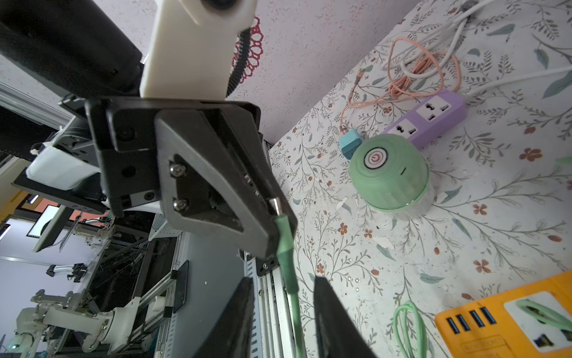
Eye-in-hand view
The mint green grinder is out of line with the gripper, and to fix that it must be moved in the image to the left.
the depth move for the orange power strip at (485, 328) to reach the purple power strip at (441, 111), relative to the camera, is farther
Toward the orange power strip at (485, 328), the purple power strip at (441, 111) must move in the image in this vertical direction: down.
